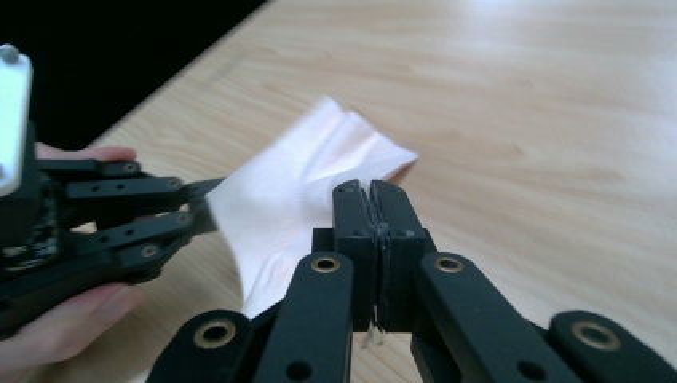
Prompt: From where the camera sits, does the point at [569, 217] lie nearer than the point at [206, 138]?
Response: yes

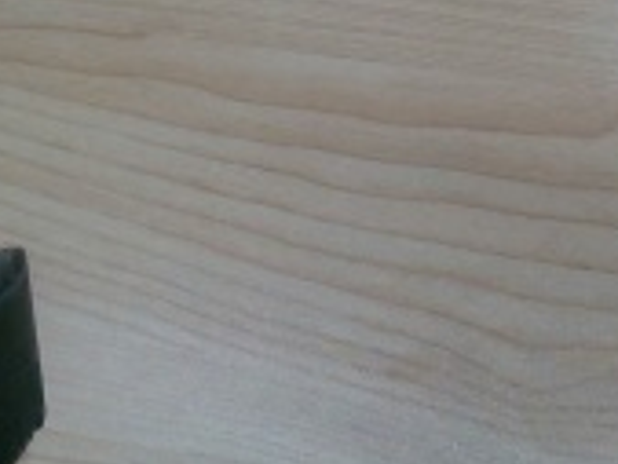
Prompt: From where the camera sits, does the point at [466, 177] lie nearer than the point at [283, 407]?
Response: no

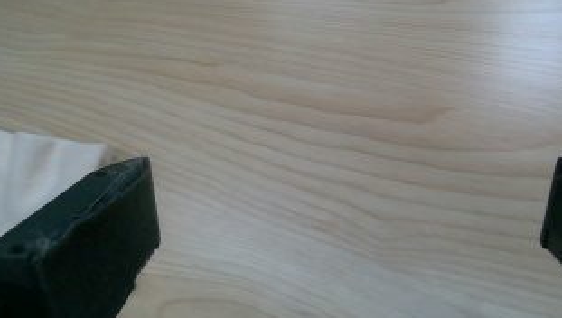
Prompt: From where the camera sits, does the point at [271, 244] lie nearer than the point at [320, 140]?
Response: yes

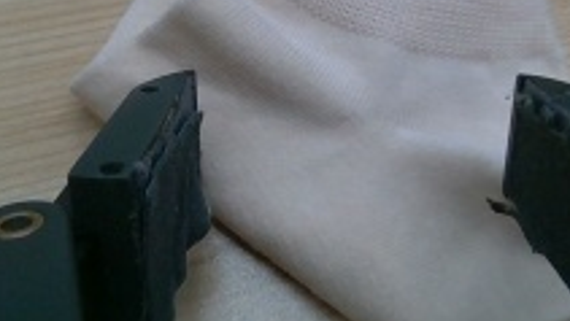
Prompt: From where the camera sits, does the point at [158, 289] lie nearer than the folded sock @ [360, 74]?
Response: yes

